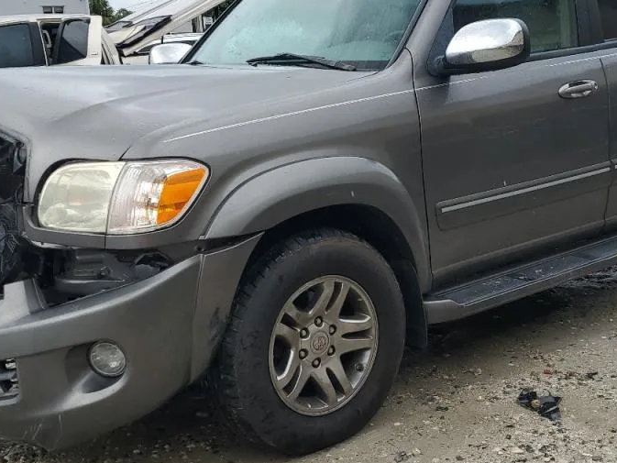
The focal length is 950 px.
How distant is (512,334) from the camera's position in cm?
453

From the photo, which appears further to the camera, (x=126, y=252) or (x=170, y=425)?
(x=170, y=425)

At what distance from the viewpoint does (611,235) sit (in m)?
4.44

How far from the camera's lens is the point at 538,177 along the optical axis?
153 inches

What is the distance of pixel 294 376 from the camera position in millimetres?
3176

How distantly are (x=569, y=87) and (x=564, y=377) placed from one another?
121 cm

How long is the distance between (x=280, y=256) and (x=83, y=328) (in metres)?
0.65

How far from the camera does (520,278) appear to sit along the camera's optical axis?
386 centimetres

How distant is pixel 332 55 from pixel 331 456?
154 cm

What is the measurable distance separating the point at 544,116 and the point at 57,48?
7.06m

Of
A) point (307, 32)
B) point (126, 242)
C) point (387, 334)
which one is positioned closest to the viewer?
point (126, 242)

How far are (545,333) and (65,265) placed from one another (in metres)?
2.43

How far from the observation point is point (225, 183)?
2960 mm

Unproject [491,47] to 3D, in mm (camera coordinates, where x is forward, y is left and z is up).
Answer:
(3366, -651, 654)

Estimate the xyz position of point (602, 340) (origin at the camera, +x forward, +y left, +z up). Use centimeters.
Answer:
(438, -136, -50)

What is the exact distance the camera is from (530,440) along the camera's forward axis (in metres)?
3.37

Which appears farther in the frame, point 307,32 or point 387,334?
point 307,32

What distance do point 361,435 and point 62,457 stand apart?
1.08m

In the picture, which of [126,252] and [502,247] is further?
[502,247]

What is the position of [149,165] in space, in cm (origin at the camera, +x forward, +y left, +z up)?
(286, 47, 20)

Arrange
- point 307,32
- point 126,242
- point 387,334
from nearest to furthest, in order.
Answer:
1. point 126,242
2. point 387,334
3. point 307,32

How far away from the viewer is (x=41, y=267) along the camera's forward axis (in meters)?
3.06

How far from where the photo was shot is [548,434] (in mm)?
3420
